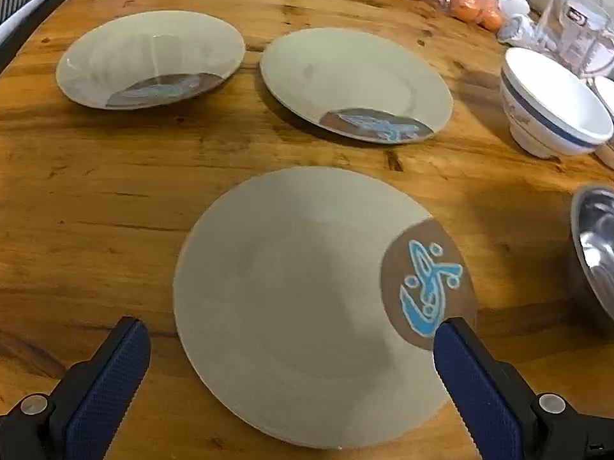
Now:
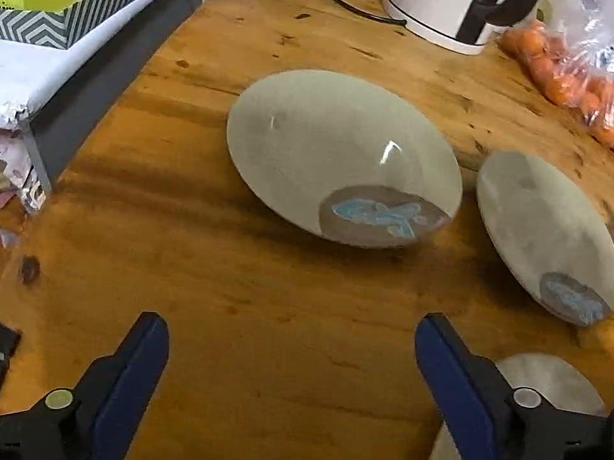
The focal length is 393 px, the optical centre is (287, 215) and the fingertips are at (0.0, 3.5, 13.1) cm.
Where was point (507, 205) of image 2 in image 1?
[298, 66]
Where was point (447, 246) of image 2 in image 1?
[240, 107]
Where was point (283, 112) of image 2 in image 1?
[98, 47]
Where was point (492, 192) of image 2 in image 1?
[278, 58]
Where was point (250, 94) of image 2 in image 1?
[77, 43]
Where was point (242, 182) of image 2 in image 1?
[65, 96]
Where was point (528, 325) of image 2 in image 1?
[327, 154]
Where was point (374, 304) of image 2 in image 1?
[158, 152]
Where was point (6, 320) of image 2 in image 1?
out of view
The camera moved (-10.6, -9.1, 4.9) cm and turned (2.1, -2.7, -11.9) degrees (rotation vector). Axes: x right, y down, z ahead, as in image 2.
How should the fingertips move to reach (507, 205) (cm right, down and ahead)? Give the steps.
Match in image 1: (298, 66)
Lens distortion: too large to triangulate
Depth: about 24.3 cm
Right of the camera: about 15.3 cm
Down from the camera: about -0.6 cm
From the fingertips = (right, down, depth) - fingertips = (15.3, -0.6, 24.3) - (0.0, 3.5, 13.1) = (15.3, -4.1, 11.2) cm
Is that point where the fingertips would close? no
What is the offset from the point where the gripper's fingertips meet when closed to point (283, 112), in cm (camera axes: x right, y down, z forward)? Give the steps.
Match in image 1: (98, 47)
Lens distortion: too large to triangulate
Depth: about 24.4 cm
Right of the camera = (x - centre x) * depth / focal length = (283 - 287) * 24.4 / 393 = -0.2 cm
Down from the camera = (y - centre y) * depth / focal length = (112 - 215) * 24.4 / 393 = -6.4 cm
From the fingertips = (right, down, depth) - fingertips = (-0.2, -6.4, 24.4) - (0.0, 3.5, 13.1) = (-0.2, -9.9, 11.3) cm
Is that point where the fingertips would close? no
